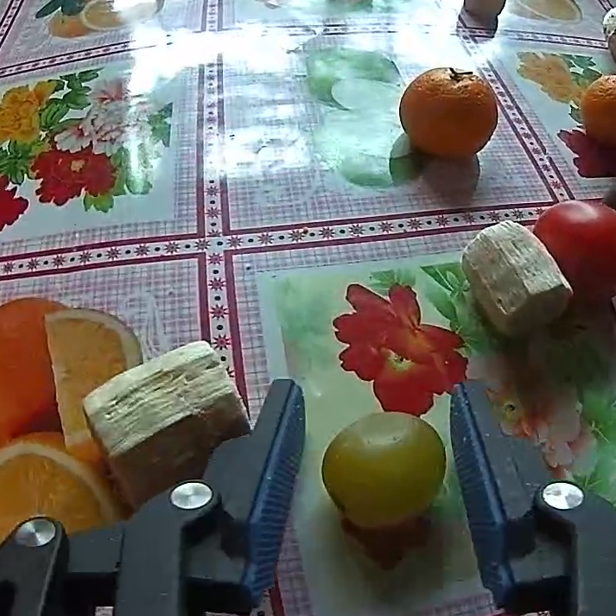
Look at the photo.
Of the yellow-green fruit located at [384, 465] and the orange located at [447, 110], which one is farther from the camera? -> the orange
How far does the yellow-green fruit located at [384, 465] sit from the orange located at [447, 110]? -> 120 mm
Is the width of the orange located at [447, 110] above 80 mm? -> no
